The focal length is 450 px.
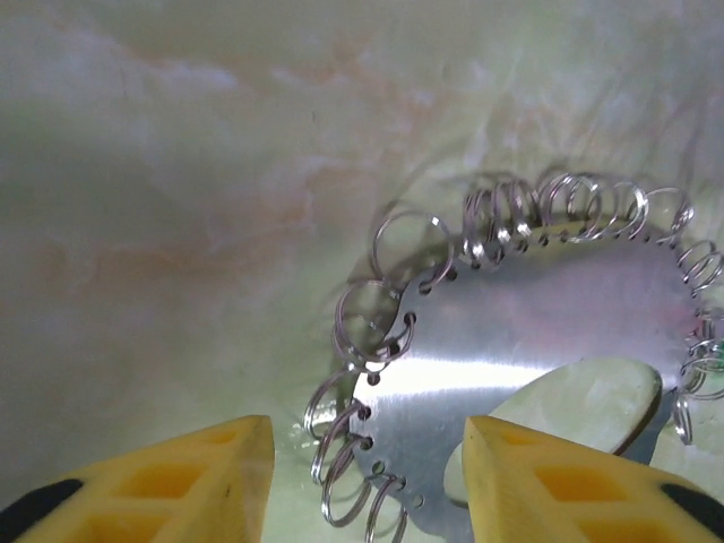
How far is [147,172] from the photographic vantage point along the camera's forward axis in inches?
3.86

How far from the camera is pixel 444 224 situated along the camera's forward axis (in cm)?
13.5

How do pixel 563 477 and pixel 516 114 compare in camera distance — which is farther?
pixel 516 114

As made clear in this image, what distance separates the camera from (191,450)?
0.074 m

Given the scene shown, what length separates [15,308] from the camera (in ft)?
0.290

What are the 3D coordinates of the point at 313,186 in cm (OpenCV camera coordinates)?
(-1.3, -2.2, 11.6)

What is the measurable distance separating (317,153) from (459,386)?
0.083 metres

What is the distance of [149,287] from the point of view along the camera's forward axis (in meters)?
0.099

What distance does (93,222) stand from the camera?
9.4 cm

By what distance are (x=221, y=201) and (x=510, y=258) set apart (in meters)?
0.094

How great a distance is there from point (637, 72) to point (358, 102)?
127mm

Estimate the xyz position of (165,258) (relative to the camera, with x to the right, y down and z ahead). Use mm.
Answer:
(-45, -3, 101)

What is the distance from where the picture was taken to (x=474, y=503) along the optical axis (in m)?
0.088

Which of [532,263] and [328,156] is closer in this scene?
[328,156]

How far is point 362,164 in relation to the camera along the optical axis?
122 millimetres

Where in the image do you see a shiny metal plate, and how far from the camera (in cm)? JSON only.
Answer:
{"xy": [532, 328], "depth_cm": 15.5}

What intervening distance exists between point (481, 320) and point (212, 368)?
84 mm
